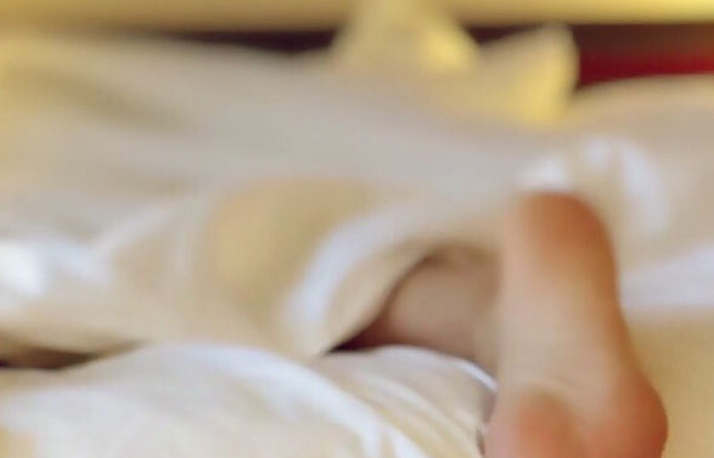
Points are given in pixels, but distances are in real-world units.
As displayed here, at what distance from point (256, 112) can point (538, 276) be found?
76 cm

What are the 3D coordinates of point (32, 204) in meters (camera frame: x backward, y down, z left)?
(-1.32, -0.02, 0.27)

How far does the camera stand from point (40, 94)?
160 cm

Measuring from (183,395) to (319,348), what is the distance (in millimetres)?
187

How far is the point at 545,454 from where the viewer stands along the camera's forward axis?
2.32 ft

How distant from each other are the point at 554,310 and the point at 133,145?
77cm

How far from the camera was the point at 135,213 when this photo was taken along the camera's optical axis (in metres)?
1.28

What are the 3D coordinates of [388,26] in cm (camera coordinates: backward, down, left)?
(-195, -25, -4)

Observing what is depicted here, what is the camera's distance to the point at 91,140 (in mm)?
1521

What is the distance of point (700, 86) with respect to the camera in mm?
1958

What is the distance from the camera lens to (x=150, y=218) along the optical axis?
1005mm

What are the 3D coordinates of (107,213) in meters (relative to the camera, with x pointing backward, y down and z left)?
(-1.31, -0.01, 0.20)

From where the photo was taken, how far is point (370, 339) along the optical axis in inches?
38.5

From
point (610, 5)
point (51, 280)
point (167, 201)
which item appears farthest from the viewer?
point (610, 5)

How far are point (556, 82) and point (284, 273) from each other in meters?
0.95

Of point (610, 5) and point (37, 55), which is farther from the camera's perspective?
point (610, 5)

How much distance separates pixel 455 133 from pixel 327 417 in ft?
2.80

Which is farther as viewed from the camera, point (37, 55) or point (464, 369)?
point (37, 55)

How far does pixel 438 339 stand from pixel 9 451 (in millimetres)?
304

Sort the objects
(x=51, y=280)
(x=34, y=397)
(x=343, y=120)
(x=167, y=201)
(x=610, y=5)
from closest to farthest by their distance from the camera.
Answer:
(x=34, y=397) → (x=51, y=280) → (x=167, y=201) → (x=343, y=120) → (x=610, y=5)

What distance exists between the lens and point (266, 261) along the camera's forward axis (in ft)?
3.31

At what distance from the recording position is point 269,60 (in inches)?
78.3
